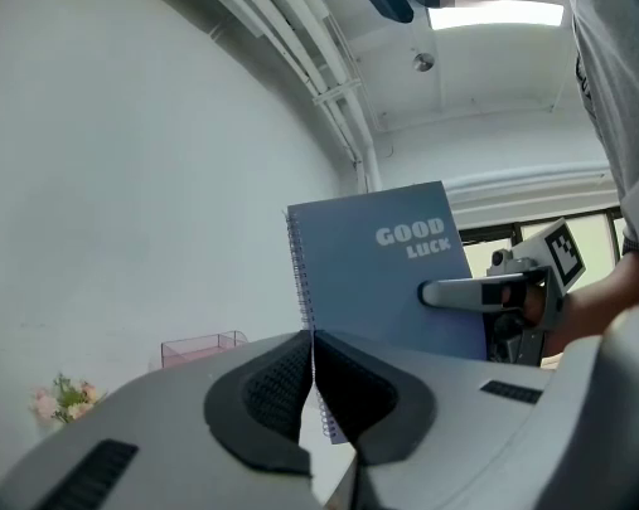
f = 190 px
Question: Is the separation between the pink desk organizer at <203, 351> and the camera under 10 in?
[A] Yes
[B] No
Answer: [B]

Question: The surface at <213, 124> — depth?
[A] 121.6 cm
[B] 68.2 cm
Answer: [B]

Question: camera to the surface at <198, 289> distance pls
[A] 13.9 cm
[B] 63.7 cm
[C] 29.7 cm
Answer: [B]

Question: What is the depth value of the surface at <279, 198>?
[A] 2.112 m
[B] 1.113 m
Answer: [B]

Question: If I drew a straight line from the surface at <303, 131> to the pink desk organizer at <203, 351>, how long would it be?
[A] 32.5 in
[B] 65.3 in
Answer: [B]

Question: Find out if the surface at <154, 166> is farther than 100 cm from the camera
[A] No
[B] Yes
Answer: [A]

